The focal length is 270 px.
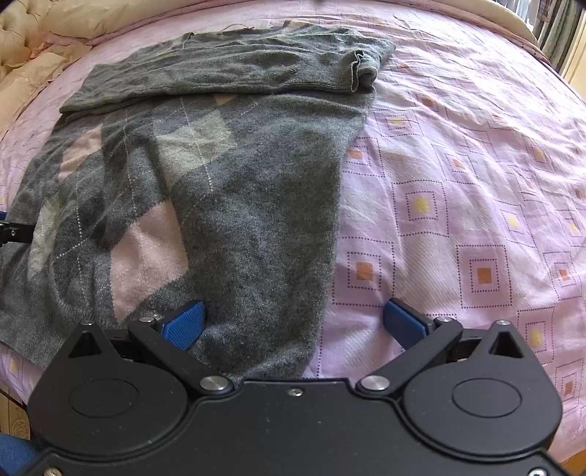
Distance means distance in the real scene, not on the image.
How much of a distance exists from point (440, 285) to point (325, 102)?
0.536 ft

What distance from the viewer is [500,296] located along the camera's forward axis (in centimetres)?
13.2

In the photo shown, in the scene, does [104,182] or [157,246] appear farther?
[104,182]

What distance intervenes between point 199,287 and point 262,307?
0.04 metres

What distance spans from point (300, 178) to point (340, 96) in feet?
0.34

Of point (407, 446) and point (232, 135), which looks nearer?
point (407, 446)

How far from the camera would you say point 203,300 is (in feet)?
0.46

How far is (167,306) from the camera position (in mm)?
142

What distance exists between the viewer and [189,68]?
0.25 metres

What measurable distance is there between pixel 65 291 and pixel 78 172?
119mm

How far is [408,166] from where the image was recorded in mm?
177

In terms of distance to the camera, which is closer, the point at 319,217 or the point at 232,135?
the point at 319,217

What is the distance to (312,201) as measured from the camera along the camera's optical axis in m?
0.16

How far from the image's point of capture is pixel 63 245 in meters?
0.16

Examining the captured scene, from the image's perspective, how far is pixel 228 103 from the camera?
22.0cm

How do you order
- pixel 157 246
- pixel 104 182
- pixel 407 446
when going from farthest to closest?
1. pixel 104 182
2. pixel 157 246
3. pixel 407 446

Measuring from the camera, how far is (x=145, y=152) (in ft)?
0.62

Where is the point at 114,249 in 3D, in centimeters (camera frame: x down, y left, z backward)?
(0.7, 12.6, -15.9)

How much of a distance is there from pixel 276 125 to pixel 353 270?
124 millimetres

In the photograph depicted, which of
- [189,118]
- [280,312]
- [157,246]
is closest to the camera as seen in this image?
[280,312]

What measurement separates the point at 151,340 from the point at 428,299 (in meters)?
0.14

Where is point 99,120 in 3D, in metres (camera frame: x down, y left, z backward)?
(-0.140, 0.233, -0.238)

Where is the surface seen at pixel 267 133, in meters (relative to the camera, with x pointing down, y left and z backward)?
(-0.078, 0.022, -0.189)
